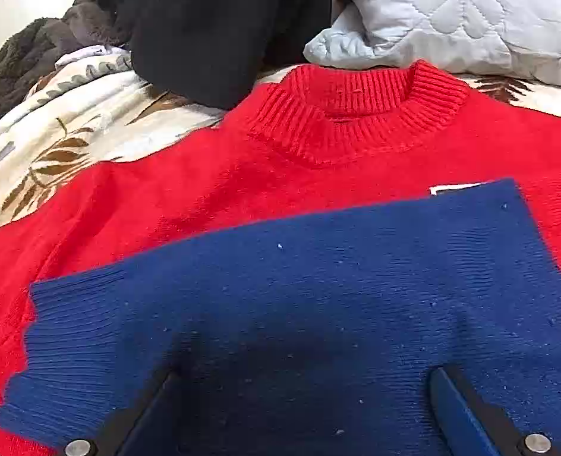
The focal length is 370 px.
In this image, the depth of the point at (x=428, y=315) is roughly 10.5 centimeters.
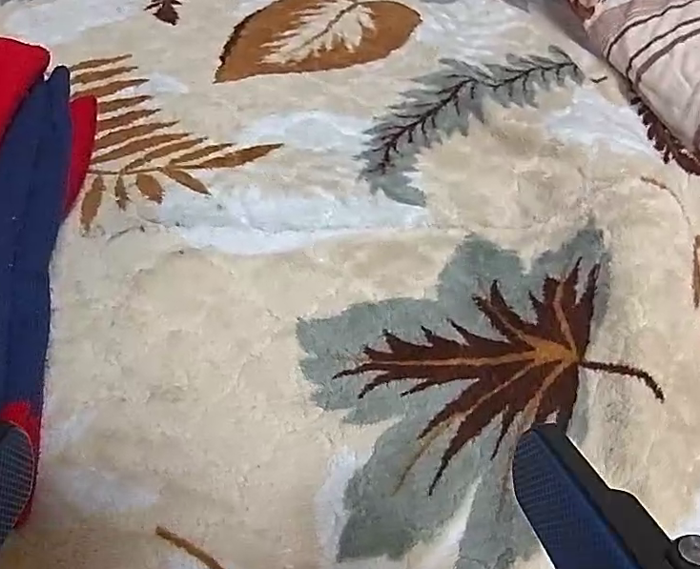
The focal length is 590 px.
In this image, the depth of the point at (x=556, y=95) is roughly 33.7 centimeters.
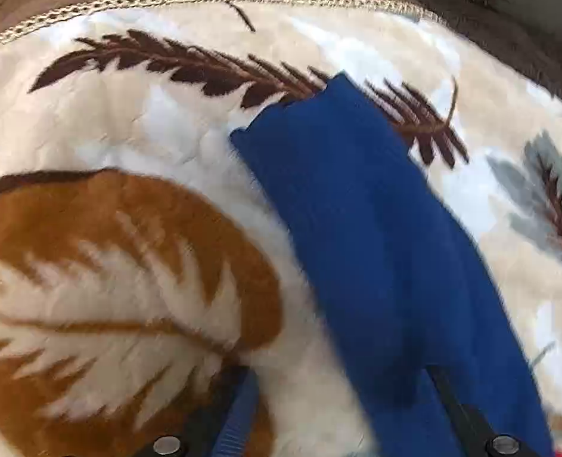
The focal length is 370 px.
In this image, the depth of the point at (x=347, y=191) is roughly 13.5 centimeters.
